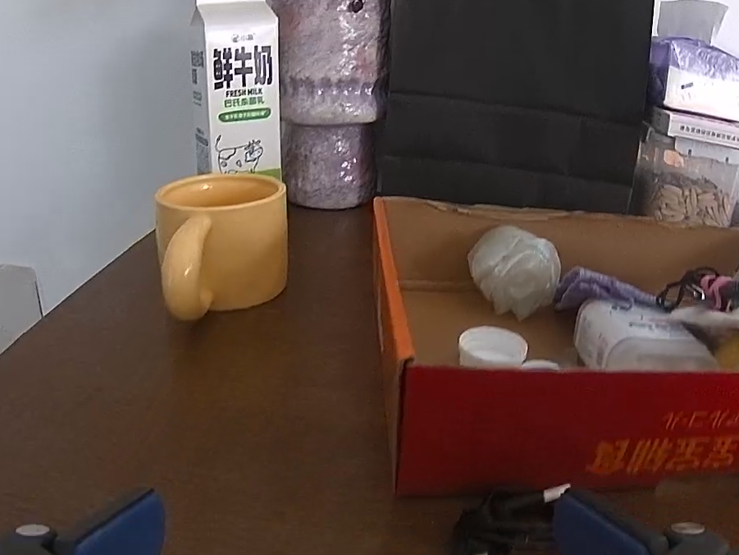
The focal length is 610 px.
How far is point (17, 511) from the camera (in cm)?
24.2
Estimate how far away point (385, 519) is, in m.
0.26
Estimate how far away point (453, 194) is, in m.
0.60
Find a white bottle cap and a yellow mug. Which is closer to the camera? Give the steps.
White bottle cap: at (485, 347), depth: about 35.1 cm
Yellow mug: at (221, 229), depth: about 38.7 cm
Depths: 35.1 < 38.7
Closer to the camera: white bottle cap
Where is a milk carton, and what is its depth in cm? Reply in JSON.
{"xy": [234, 25], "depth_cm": 50.0}
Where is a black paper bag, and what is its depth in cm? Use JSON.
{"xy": [521, 21], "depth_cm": 51.2}
